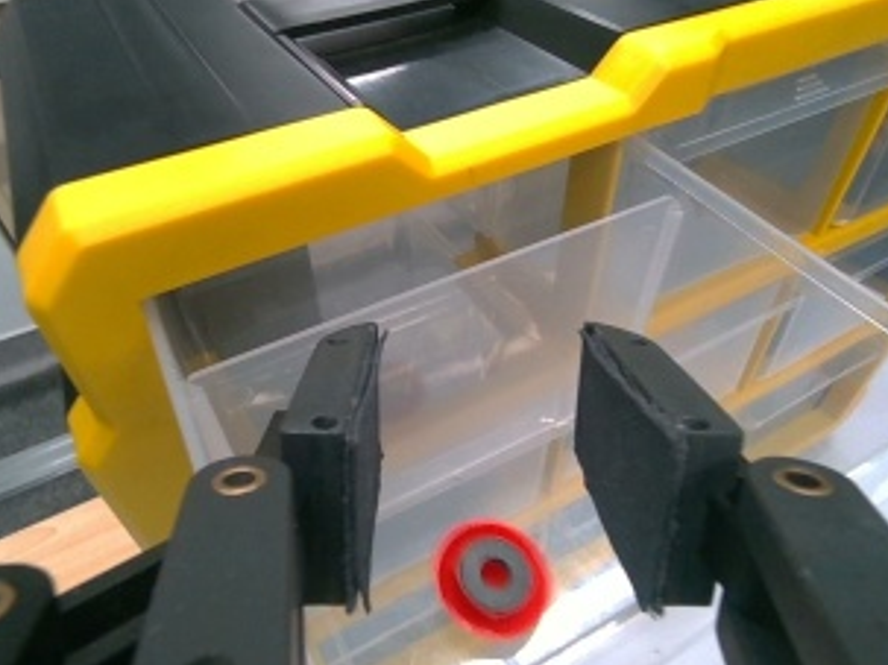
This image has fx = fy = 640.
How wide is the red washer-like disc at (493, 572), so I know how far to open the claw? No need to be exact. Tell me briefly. For the red washer-like disc at (493, 572), the width is 1 inch.
